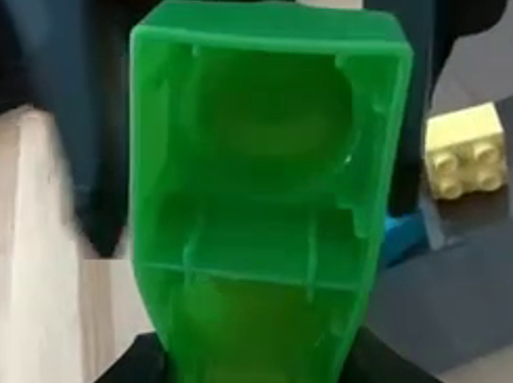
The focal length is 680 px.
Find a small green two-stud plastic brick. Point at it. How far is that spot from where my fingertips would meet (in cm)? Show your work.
Where the fingertips would meet: at (252, 359), depth ≈ 11.0 cm
Small green two-stud plastic brick: at (271, 78), depth ≈ 8.1 cm
Ahead = object depth − fingertip depth = 8.1 − 11.0 = -2.9 cm
Right of the fingertips ≈ 0.0 cm
Down from the fingertips ≈ -3.9 cm
Total distance = √(ahead² + right² + down²) = √((-2.9)² + 0.0² + (-3.9)²) = 4.9 cm
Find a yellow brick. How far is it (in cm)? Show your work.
Position in the image: (465, 132)
Edges: (456, 112), (473, 190)
Apparent size = √((473 − 456)² + (190 − 112)²) = 80 px
Real size ≈ 3.5 cm
Depth = focal length × real size ÷ apparent size = 680 × 3.5 ÷ 80 = 29.8 cm
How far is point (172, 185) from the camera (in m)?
0.09
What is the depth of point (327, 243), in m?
0.09
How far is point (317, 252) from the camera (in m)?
0.09
